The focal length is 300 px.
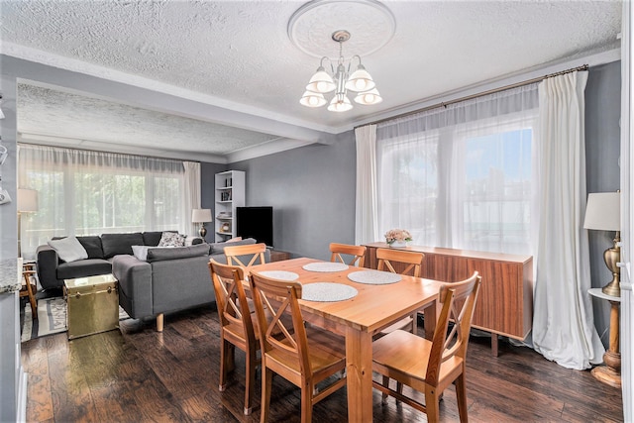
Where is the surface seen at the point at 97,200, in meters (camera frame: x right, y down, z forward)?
(-4.13, -0.21, 5.62)

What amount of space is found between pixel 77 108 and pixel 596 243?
568 centimetres

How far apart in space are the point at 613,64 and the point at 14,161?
4699mm

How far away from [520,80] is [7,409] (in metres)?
4.29

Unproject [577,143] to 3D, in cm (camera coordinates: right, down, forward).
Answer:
(213, -56, 244)

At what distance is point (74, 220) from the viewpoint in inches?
211

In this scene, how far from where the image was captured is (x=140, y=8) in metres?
1.85

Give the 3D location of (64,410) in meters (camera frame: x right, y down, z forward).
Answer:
(-1.59, 1.25, 1.88)

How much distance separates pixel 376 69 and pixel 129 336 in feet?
11.5

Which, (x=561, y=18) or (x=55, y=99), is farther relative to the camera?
(x=55, y=99)

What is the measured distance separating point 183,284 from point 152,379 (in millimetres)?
1186

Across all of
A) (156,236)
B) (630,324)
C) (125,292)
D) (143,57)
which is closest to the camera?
(630,324)

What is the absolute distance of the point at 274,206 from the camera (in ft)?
19.4

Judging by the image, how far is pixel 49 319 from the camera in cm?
337

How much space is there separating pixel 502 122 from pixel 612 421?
2.42m

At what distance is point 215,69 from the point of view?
8.87ft

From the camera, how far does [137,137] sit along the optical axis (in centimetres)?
514

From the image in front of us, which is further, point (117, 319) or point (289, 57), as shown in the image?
point (117, 319)

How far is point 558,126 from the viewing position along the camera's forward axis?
2.54 m

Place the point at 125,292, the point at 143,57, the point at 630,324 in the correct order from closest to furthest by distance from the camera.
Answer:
the point at 630,324 < the point at 143,57 < the point at 125,292

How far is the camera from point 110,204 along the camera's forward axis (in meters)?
5.75

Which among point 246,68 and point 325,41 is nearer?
point 325,41

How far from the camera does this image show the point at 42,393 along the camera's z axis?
2041 millimetres
